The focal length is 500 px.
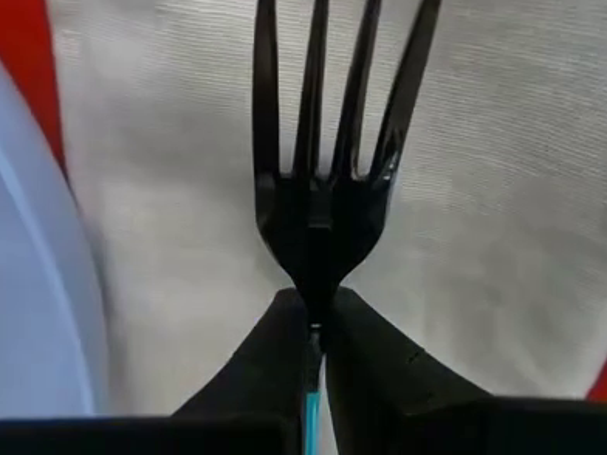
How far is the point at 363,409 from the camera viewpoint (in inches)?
2.77

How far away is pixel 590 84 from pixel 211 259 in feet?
0.259

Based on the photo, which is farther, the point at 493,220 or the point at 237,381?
the point at 493,220

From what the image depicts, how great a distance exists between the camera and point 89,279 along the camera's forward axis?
0.102m

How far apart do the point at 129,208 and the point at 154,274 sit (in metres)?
0.018

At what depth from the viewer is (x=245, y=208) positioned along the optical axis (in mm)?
107

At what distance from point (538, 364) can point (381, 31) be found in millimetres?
72

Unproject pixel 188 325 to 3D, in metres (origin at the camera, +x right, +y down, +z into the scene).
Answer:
(-0.029, 0.025, 0.126)

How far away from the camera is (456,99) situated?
9.0 centimetres

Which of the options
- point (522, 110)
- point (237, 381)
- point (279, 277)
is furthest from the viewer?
point (279, 277)

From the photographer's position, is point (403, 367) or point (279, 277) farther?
point (279, 277)

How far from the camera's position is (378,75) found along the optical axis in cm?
9.2

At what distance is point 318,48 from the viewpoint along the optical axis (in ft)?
0.289

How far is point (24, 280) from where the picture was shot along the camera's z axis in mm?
137

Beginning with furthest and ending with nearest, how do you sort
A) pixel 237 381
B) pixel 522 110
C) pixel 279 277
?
pixel 279 277, pixel 522 110, pixel 237 381

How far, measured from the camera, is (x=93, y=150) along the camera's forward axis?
0.340ft

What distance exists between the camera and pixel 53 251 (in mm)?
89

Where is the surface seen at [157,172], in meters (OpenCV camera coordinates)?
(-0.031, -0.012, 0.104)

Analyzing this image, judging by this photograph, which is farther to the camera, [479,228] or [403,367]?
[479,228]

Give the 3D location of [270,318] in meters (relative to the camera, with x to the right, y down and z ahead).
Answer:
(-0.006, 0.016, 0.087)

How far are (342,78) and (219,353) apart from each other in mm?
76
